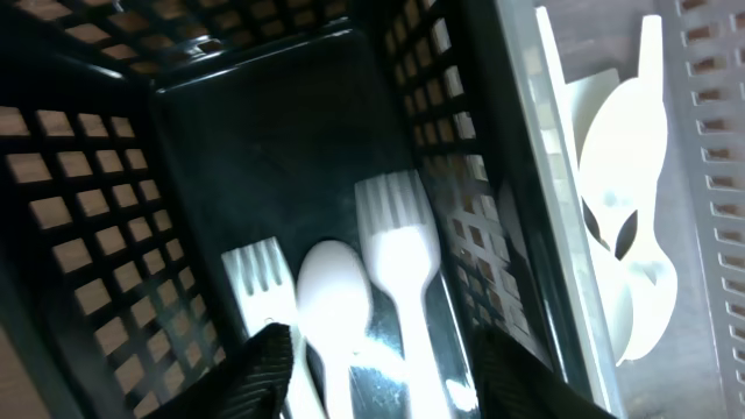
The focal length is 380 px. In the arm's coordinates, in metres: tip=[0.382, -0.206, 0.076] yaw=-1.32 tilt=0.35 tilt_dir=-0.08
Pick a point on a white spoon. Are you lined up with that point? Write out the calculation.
White spoon: at (332, 281)
Spot straight below the gripper: (353, 266)
Error right in the image ≈ -0.010 m
Error up in the image ≈ -0.006 m
Image right, in the arm's axes = (cos(yaw), sin(yaw)) = (cos(-1.32), sin(-1.32)) = (0.248, -0.969)
Image up, in the arm's axes = (-sin(yaw), cos(yaw)) = (0.969, 0.248)
Move = error right · image right + error up · image up = -0.010 · (0.248, -0.969) + (-0.006) · (0.969, 0.248) = (-0.008, 0.008) m
Target = tip + move = (0.382, -0.206) + (-0.008, 0.008) = (0.374, -0.198) m
Distance to move = √((-0.008)² + 0.008²) = 0.011 m
Lined up (within 0.02 m)? 0.011 < 0.02, so yes
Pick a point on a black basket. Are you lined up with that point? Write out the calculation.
Black basket: at (203, 114)
Spot straight below the gripper: (353, 266)
Error right in the image ≈ -0.064 m
Error up in the image ≈ 0.065 m
Image right, in the arm's axes = (cos(yaw), sin(yaw)) = (cos(-1.32), sin(-1.32)) = (0.248, -0.969)
Image up, in the arm's axes = (-sin(yaw), cos(yaw)) = (0.969, 0.248)
Move = error right · image right + error up · image up = -0.064 · (0.248, -0.969) + 0.065 · (0.969, 0.248) = (0.047, 0.078) m
Target = tip + move = (0.382, -0.206) + (0.047, 0.078) = (0.429, -0.128) m
Distance to move = √(0.047² + 0.078²) = 0.091 m
Lined up (within 0.02 m)? 0.091 ≥ 0.02, so no
